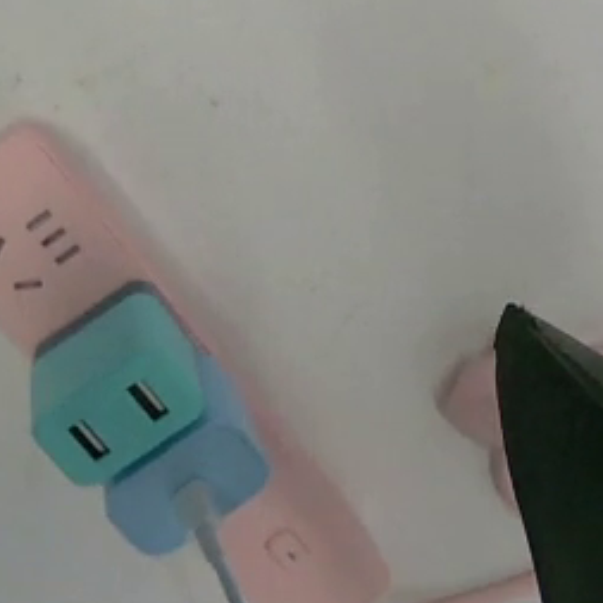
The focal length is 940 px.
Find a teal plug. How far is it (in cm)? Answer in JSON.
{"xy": [113, 387], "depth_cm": 23.1}
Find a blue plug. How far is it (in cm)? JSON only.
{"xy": [189, 487], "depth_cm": 24.4}
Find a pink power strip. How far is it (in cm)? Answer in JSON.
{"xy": [22, 232], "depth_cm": 26.0}
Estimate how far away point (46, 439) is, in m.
0.232
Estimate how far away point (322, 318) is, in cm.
32.3
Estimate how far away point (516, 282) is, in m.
0.340
